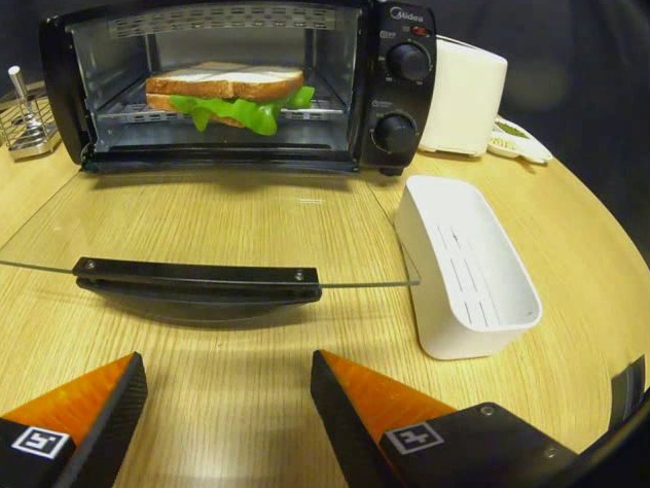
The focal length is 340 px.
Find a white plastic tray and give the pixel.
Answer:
[466, 272]

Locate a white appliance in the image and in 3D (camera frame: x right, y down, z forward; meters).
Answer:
[464,97], at (0.168, -0.176, 0.320)

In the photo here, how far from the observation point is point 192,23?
0.229m

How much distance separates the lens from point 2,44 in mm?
371

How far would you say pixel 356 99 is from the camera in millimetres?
256

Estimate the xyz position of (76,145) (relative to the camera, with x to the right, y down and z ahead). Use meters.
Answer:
(-0.211, -0.099, 0.223)

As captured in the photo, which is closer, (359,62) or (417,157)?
(359,62)

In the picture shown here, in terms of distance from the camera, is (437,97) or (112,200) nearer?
(112,200)

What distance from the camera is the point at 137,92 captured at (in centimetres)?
30.3

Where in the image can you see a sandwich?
(226, 92)

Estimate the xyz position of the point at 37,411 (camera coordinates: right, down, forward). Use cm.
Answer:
(-8.8, 6.9, 6.8)

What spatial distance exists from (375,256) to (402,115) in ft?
0.454

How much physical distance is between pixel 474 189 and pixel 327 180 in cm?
13.1

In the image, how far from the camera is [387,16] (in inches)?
7.81

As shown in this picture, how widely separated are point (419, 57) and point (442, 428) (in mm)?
267

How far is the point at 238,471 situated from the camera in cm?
13.5

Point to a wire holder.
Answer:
(28,115)

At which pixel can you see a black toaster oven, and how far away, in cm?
(395, 85), 24.5 cm

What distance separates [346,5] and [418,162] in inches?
8.20

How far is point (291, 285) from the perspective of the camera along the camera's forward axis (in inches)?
6.84

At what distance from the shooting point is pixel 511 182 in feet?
1.188

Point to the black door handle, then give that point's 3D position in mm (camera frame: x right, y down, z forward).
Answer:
[200,281], at (-62, 22, 160)
